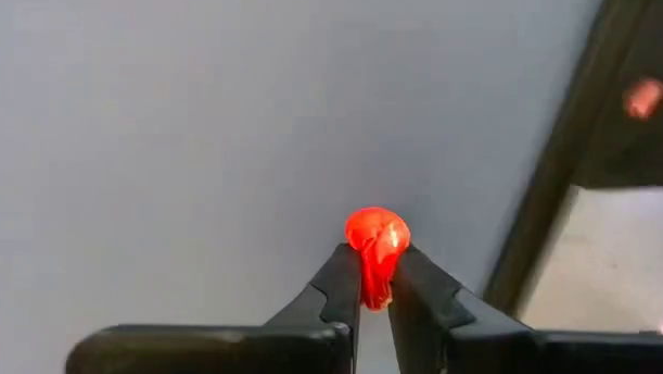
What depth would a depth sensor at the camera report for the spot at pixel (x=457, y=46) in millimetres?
The spot at pixel (x=457, y=46) sits about 100 millimetres away.
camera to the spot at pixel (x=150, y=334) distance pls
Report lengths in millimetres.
About 36 millimetres.
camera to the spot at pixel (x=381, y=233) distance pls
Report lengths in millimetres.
It's 93 millimetres away.
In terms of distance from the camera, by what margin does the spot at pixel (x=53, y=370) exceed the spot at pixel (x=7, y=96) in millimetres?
Estimated 26 millimetres.
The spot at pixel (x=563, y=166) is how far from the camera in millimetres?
It's 122 millimetres away.
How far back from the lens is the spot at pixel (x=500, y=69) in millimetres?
Approximately 106 millimetres.
